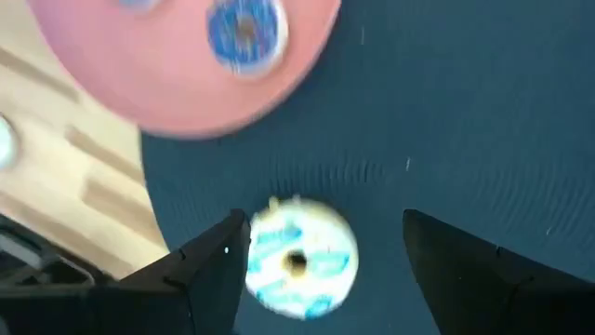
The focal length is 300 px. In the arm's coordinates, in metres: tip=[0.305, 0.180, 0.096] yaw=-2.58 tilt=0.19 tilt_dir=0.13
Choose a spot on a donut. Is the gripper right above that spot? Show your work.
Donut: at (299, 258)
Spot straight below the gripper: (338, 154)
Gap right in the picture ≈ -0.023 m
Gap up in the picture ≈ -0.068 m
Picture right, in the arm's axes = (cos(yaw), sin(yaw)) = (cos(-2.58), sin(-2.58)) = (-0.846, -0.533)
Picture up, in the arm's axes = (-sin(yaw), cos(yaw)) = (0.533, -0.846)
Move = gap right · picture right + gap up · picture up = -0.023 · (-0.846, -0.533) + (-0.068) · (0.533, -0.846) = (-0.017, 0.070) m
Target = tip + move = (0.305, 0.180) + (-0.017, 0.070) = (0.288, 0.250) m
Length of the move = √((-0.017)² + 0.070²) = 0.072 m
Lined up (within 0.02 m)? 0.072 ≥ 0.02, so no
